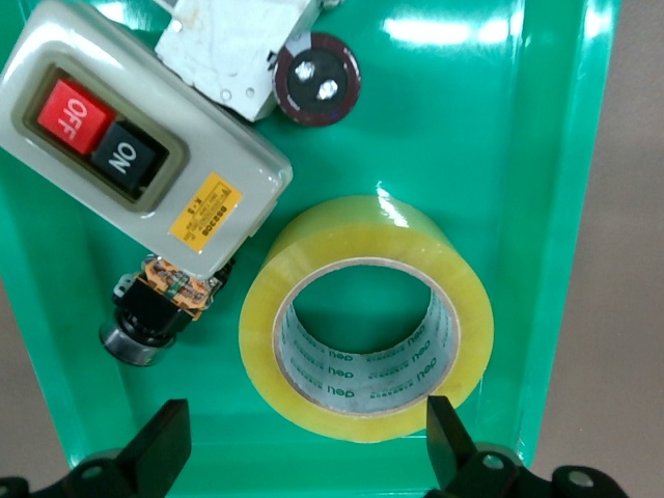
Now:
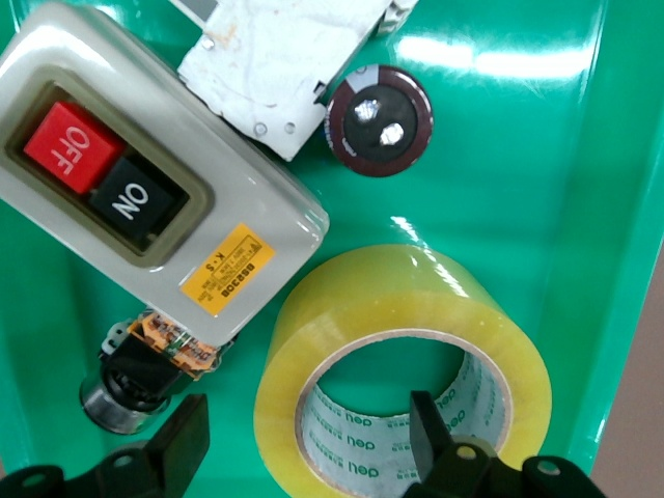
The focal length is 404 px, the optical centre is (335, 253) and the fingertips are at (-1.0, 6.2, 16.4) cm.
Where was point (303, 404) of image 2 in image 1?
[280, 329]
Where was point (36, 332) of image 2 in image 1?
[61, 283]
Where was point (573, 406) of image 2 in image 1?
[525, 332]
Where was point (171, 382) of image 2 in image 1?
[173, 319]
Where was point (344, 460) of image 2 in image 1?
[324, 384]
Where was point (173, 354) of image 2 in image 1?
[172, 295]
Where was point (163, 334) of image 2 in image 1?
[162, 278]
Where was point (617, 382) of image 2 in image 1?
[561, 305]
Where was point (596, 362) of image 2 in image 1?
[540, 289]
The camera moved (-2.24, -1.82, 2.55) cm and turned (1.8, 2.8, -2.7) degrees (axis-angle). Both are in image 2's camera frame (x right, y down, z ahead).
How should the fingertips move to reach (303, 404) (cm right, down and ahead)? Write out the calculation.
In image 1: (280, 329)
Lens distortion: small
With the camera's turn undone = (280, 329) rotated by (-1.8, -2.8, 2.7) degrees = (255, 340)
Disparity in y = 340 - 404 = -64 px
Pixels from centre = 340 - 253 = 87 px
Depth = (focal length * move down - pixels from centre * move ahead) / disparity = (404 * (-1.82) - 87 * 2.55) / (-64) = (-735.28 - 221.85) / (-64) = -957.13 / (-64) = 15.0 cm
Right of the camera = (x - centre x) * depth / focal length = (303 - 335) * 15.0 / 404 = -1.2 cm
Down from the camera = (y - centre y) * depth / focal length = (404 - 253) * 15.0 / 404 = 5.6 cm
Offset = (right, down, depth) - fingertips = (-1.2, 5.6, 15.0) - (-1.0, 6.2, 16.4) = (-0.2, -0.6, -1.4) cm
Between the fingers? yes
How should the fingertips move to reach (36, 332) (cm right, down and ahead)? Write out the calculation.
In image 1: (61, 283)
Lens distortion: small
With the camera's turn undone = (61, 283) rotated by (-1.8, -2.8, 2.7) degrees = (29, 283)
Disparity in y = 283 - 332 = -49 px
Pixels from centre = 283 - 253 = 30 px
Depth = (focal length * move down - pixels from centre * move ahead) / disparity = (404 * (-1.82) - 30 * 2.55) / (-49) = (-735.28 - 76.5) / (-49) = -811.78 / (-49) = 16.6 cm
Right of the camera = (x - centre x) * depth / focal length = (36 - 335) * 16.6 / 404 = -12.3 cm
Down from the camera = (y - centre y) * depth / focal length = (332 - 253) * 16.6 / 404 = 3.2 cm
Offset = (right, down, depth) - fingertips = (-12.3, 3.2, 16.6) - (-1.0, 6.2, 16.4) = (-11.3, -3.0, 0.2) cm
Between the fingers? no
